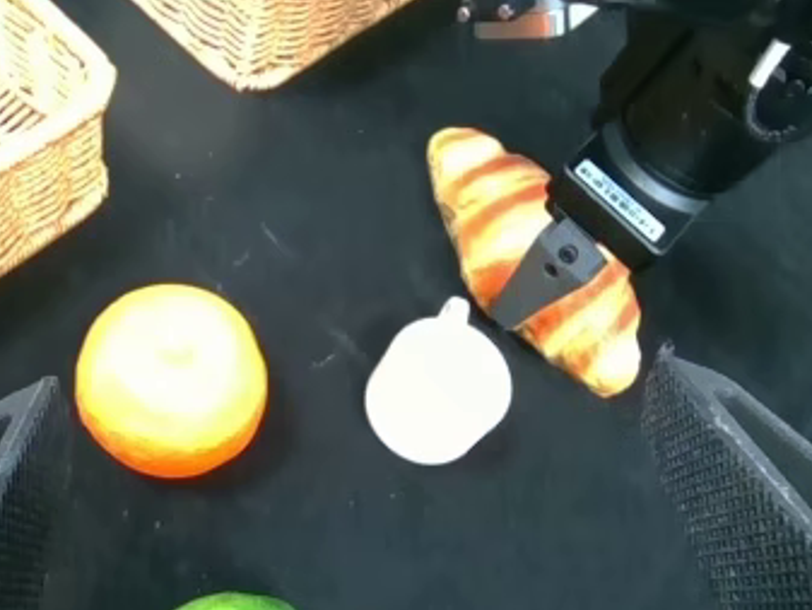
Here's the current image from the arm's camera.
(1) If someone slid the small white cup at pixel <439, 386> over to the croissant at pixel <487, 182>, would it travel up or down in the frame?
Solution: Up
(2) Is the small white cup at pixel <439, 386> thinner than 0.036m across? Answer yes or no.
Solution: No
